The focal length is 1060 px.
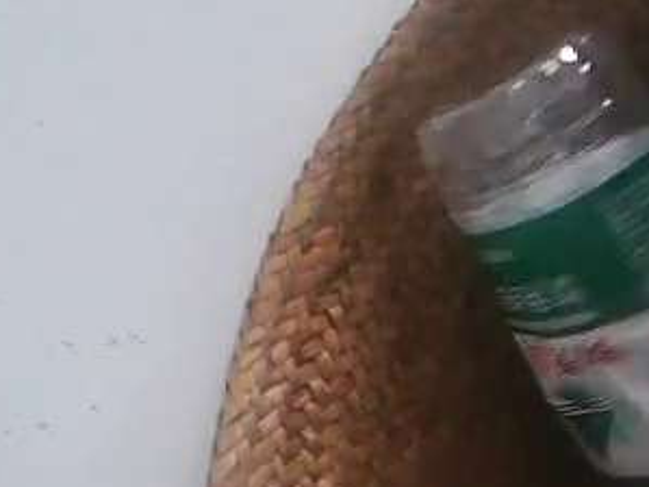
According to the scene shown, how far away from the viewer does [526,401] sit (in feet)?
1.090

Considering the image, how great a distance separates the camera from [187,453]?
320mm

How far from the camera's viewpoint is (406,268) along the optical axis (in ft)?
1.055

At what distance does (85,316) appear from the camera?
0.294 meters

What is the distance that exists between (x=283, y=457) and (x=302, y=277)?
0.054 meters

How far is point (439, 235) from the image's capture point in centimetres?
32.3

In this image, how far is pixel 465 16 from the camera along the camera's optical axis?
320mm

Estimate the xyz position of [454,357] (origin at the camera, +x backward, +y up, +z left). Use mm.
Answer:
(-327, -35, -40)

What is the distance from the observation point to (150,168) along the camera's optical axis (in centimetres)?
29.3

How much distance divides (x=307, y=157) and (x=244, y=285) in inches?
1.67

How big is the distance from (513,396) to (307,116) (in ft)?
0.354

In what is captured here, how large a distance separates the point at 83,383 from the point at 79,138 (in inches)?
2.68

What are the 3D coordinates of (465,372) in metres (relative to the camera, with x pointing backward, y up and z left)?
(-0.328, -0.040, -0.044)

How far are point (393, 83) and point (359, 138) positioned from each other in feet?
0.064

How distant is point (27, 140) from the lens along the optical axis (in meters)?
0.277

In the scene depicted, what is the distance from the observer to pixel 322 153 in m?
0.320

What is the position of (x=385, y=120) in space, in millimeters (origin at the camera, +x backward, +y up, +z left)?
(-322, 37, -18)
